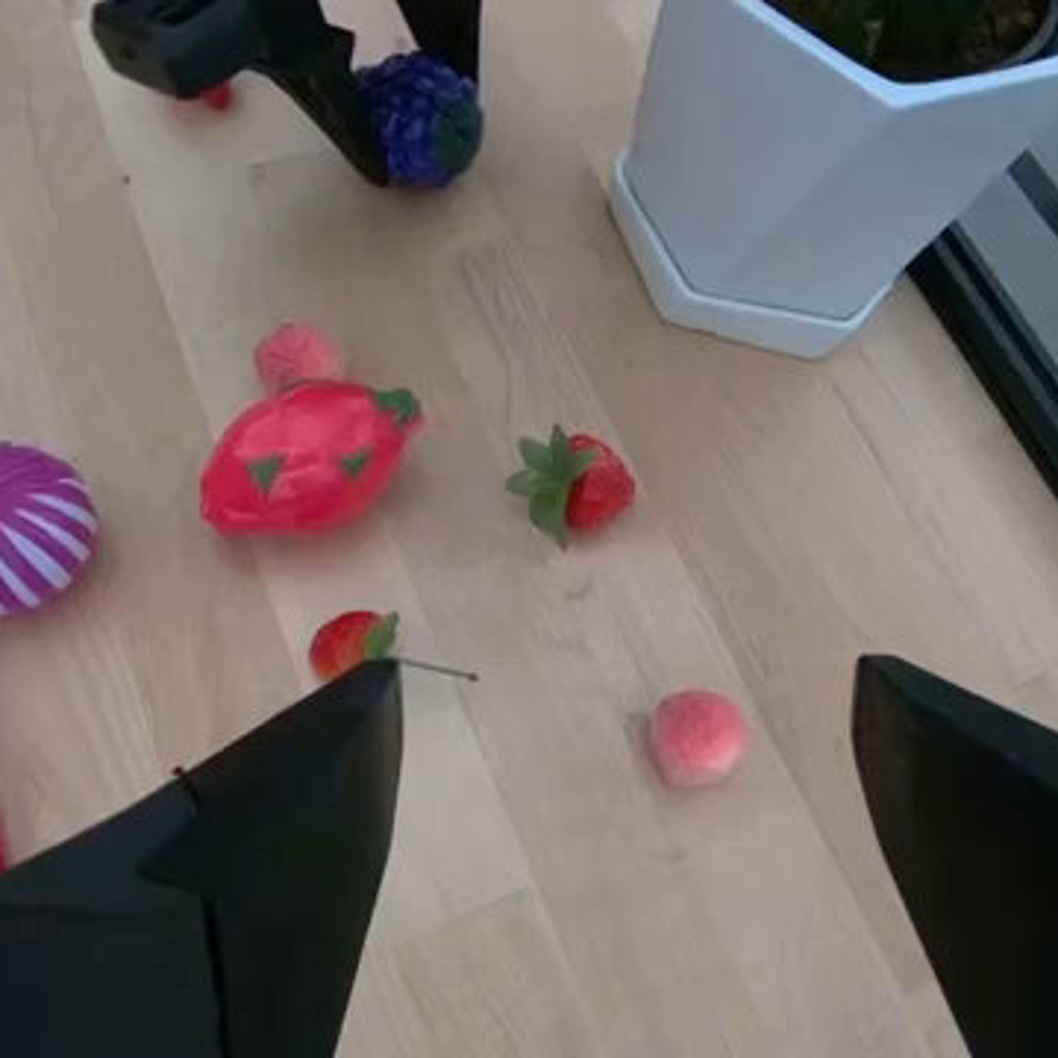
(1) Dragging the red fruit at pixel (357,636) to the left in the image: away from the centre or toward the centre?
Solution: Away from the centre
(2) To list the red fruit at pixel (357,636) after the strawberry at pixel (577,483) when naming things across the image from one edge to the other, which edge, left or right, do you begin at?
Solution: Right
(3) In a left-to-right mirrored copy of this picture, which half holds the pink ball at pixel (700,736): left or right?
Solution: Left
